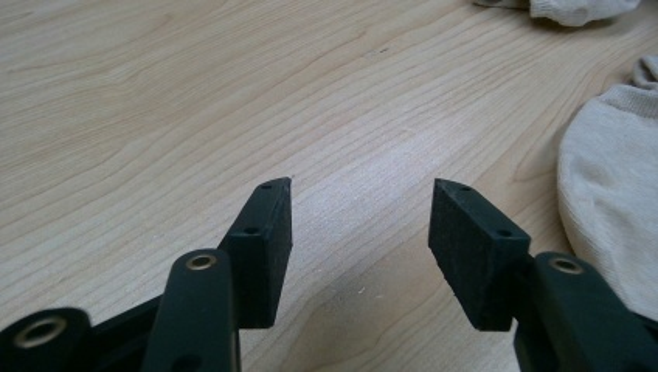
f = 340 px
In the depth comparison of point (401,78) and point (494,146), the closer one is point (494,146).
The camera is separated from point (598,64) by 20 centimeters.
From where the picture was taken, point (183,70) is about 19 centimeters away.
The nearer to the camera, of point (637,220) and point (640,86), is point (637,220).
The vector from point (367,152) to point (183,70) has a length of 12 centimeters.
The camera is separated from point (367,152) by 16 centimeters.
